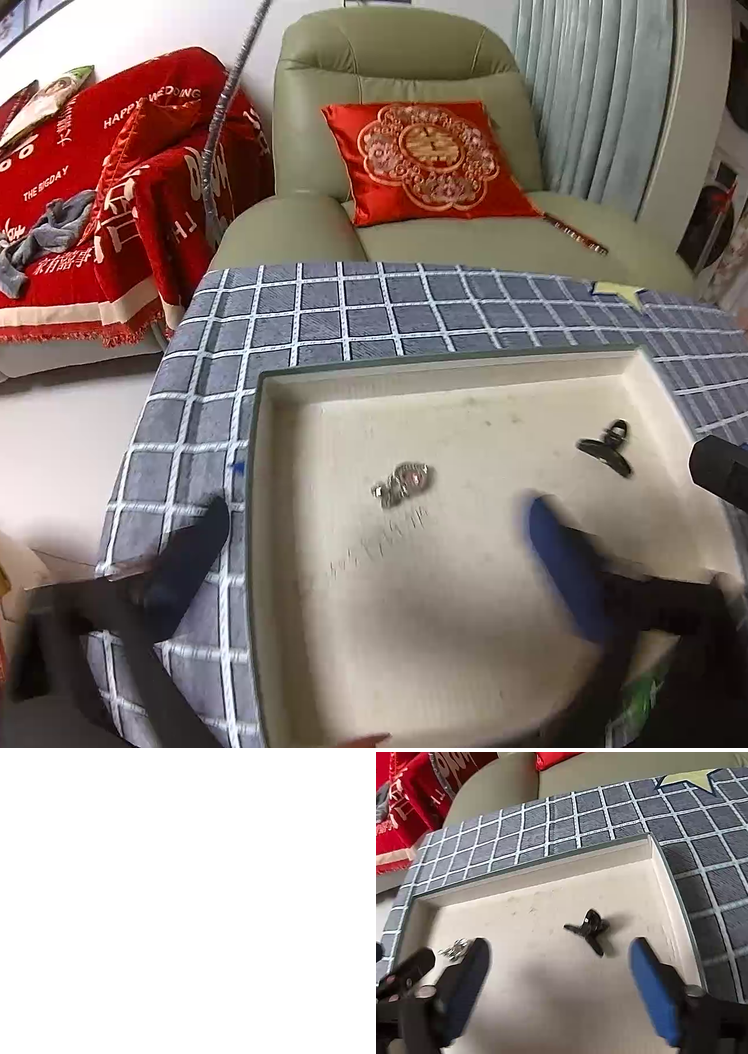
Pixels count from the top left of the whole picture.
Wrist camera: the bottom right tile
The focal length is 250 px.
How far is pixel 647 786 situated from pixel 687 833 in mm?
104

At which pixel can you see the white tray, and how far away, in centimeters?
[671,882], 17.9 centimeters

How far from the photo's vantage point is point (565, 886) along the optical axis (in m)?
0.247

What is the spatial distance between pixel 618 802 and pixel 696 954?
0.223 metres

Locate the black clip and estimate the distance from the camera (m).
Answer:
(591, 929), 0.203 m

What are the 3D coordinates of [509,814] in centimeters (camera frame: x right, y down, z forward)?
(-7.9, -13.3, 35.6)

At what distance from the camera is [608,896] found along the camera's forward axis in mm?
227

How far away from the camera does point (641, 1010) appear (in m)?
0.167

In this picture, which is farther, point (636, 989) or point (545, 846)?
point (545, 846)

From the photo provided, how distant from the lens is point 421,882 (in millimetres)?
349

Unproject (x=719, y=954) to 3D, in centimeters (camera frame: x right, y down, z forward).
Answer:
(12.6, 4.4, 16.7)

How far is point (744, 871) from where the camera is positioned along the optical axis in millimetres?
190

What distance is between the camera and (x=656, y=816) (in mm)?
261

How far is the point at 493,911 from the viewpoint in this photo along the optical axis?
0.261 metres

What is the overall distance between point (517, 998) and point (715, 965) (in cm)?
16.6

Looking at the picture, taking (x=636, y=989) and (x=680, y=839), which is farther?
(x=680, y=839)

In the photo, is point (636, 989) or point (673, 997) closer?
point (673, 997)

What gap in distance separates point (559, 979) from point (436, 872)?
0.266 m

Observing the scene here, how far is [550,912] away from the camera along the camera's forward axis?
238 mm
